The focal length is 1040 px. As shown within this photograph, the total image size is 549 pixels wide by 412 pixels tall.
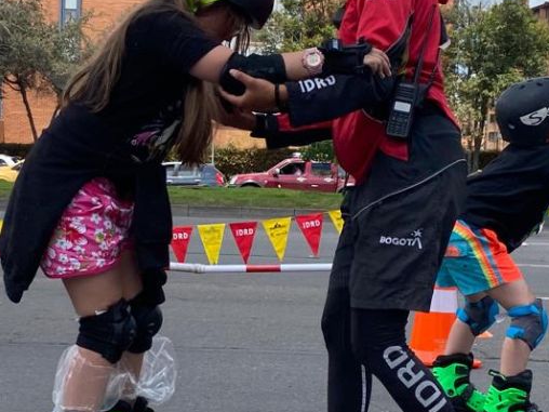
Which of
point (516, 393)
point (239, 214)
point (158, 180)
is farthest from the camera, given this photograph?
point (239, 214)

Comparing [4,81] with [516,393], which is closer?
[516,393]

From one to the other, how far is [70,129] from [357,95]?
3.00 feet

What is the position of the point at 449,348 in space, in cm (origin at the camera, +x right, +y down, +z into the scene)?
(76, 62, 450)

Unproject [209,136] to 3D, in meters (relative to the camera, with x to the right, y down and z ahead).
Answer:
(-0.20, -0.22, 3.25)

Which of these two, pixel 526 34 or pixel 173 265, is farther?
pixel 526 34

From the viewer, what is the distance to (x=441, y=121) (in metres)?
3.17

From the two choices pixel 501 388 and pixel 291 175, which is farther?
pixel 291 175

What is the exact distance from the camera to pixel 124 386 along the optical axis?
3413 millimetres

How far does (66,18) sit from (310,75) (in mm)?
51904

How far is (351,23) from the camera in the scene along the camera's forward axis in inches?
119

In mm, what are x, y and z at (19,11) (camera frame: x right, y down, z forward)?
(-9121, -6997, 37927)

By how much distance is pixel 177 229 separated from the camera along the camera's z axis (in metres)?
10.1

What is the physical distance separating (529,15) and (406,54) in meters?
32.3

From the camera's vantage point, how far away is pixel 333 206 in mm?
20209

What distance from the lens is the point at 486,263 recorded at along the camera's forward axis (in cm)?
420

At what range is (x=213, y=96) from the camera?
317 centimetres

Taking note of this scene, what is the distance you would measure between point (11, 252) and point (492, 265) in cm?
196

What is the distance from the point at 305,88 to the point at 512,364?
5.84 ft

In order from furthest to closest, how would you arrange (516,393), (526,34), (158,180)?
1. (526,34)
2. (516,393)
3. (158,180)

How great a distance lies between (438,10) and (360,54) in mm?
452

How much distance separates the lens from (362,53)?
111 inches

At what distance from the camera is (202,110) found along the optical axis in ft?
10.3
